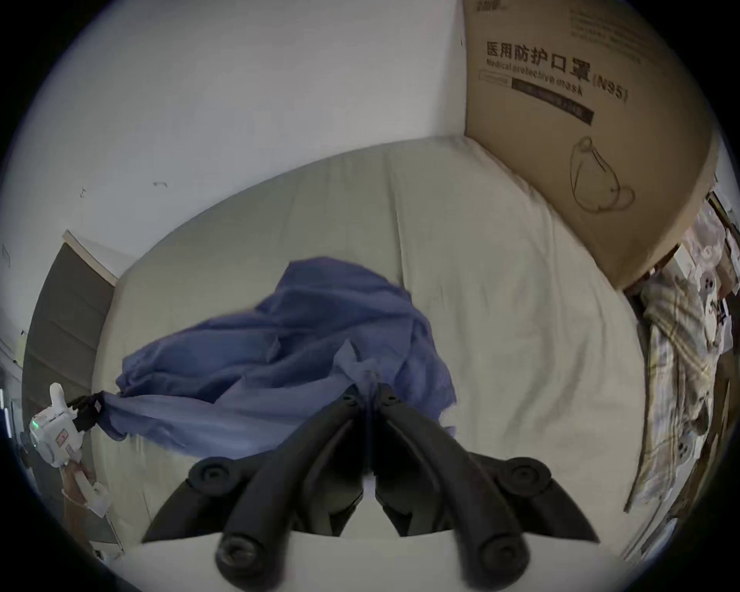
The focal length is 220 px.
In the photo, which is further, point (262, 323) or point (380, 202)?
point (380, 202)

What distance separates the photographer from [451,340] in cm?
22.0

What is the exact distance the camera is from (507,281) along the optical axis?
0.798 ft

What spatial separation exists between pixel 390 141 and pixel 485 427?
0.66 m

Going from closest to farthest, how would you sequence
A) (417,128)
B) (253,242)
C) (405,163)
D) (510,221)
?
(510,221) < (253,242) < (405,163) < (417,128)

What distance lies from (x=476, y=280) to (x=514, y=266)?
66mm

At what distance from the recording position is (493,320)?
222 mm

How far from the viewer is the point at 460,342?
0.714 ft

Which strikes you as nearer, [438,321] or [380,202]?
[438,321]

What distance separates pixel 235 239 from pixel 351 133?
1.316 ft

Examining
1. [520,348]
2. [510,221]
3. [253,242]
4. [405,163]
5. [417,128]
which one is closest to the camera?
[520,348]

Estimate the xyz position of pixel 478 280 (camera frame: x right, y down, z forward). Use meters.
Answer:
(0.135, -0.020, 0.250)

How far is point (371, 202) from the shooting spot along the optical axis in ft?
1.17

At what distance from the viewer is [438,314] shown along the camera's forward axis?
0.780ft

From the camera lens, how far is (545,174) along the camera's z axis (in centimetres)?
30.1

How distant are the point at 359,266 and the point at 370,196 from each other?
16.9cm

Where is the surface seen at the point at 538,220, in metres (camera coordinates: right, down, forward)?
(0.289, -0.130, 0.288)

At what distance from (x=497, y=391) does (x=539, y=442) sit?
3.12 inches

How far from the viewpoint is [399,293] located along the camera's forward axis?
24.9 cm

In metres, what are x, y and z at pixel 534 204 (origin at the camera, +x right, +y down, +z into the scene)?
(0.305, -0.170, 0.308)

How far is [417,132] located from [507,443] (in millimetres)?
705

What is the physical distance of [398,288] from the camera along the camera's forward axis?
0.26 metres

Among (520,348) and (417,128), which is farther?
(417,128)
